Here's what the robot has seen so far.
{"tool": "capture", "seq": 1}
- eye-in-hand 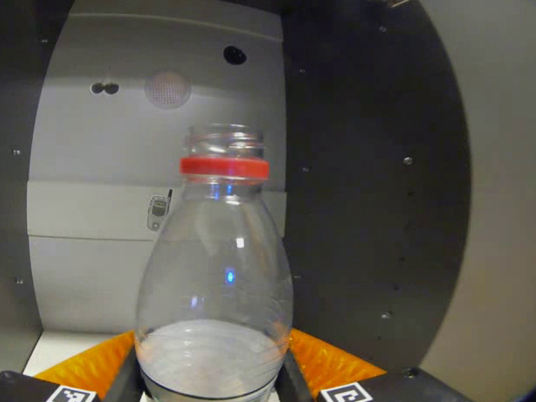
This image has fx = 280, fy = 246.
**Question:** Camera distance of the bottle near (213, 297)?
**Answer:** about 79 mm

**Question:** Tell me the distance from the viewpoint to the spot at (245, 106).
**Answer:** about 378 mm

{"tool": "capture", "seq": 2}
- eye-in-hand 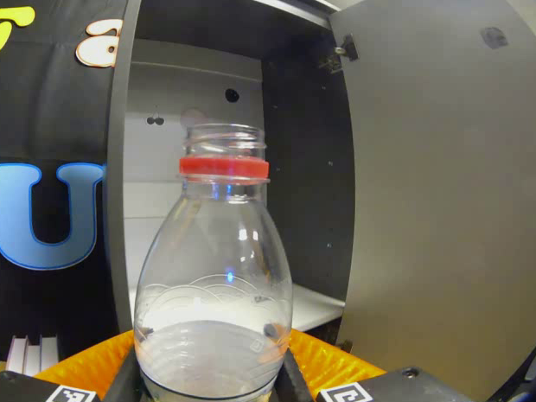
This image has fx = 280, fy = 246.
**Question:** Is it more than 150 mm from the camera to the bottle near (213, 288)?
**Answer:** nope

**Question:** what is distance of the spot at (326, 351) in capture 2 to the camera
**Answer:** about 109 mm

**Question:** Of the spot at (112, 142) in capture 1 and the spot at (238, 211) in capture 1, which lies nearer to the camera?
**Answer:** the spot at (238, 211) in capture 1

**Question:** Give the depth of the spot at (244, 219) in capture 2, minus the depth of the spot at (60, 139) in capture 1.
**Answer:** -172 mm

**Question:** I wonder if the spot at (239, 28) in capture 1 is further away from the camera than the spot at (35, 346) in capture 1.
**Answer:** yep

